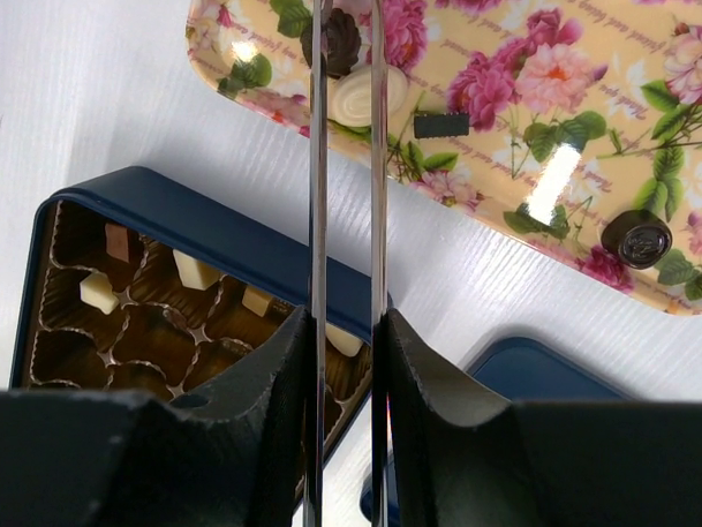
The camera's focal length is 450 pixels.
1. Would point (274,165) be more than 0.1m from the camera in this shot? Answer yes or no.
yes
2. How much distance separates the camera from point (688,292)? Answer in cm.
22.9cm
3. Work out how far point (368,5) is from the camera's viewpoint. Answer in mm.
202mm
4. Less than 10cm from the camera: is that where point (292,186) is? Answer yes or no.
no
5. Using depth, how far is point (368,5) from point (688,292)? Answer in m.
0.214m
